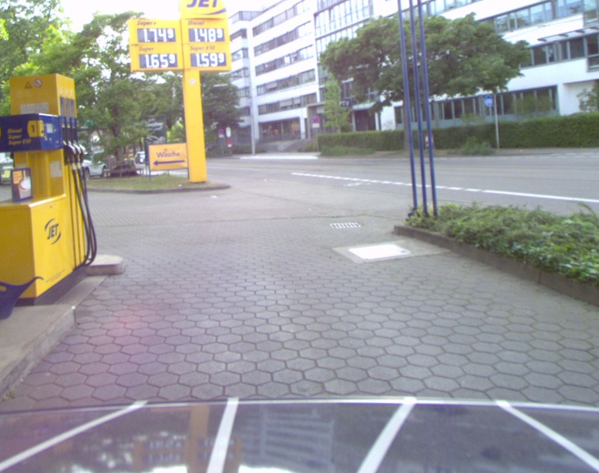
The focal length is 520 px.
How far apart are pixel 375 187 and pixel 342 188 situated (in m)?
1.16

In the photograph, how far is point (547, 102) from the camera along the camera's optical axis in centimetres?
3767

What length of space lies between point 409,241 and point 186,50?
14.6 metres

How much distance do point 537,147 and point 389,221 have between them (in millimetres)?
24716

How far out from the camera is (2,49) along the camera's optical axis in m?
53.9

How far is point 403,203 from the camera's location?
14.5 meters

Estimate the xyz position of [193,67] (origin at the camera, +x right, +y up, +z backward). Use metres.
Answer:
(-4.23, 6.65, -19.64)

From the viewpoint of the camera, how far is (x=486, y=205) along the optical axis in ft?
43.6

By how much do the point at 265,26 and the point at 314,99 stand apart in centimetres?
1579

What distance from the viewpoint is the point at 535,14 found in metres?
39.2

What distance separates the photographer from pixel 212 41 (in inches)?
778

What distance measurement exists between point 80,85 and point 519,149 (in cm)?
2538

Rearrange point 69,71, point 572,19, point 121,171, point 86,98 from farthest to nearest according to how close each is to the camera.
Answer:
1. point 572,19
2. point 121,171
3. point 69,71
4. point 86,98

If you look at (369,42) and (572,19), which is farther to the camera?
(572,19)

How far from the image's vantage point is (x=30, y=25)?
165ft

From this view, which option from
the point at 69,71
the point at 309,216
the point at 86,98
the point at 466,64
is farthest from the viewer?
the point at 466,64

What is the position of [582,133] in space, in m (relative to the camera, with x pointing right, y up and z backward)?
(14.81, 5.64, -29.40)

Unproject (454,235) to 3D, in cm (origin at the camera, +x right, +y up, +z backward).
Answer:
(203, 7, -752)

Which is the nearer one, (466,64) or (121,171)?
(121,171)

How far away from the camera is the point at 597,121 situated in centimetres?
2852

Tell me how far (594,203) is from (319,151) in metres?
41.3

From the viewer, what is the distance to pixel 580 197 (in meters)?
13.5

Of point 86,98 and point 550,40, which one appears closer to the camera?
point 86,98
